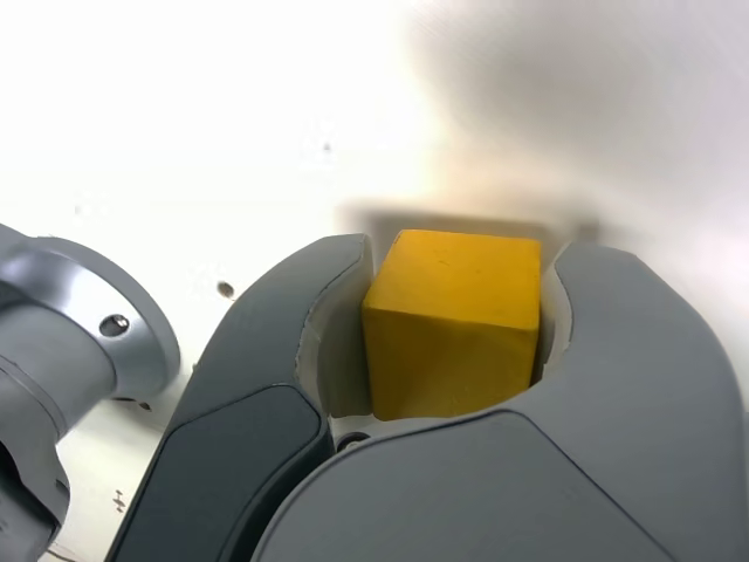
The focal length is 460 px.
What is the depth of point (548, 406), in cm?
6.4
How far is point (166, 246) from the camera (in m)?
0.203
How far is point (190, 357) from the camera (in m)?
0.244
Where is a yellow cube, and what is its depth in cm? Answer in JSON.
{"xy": [454, 322], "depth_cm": 10.1}
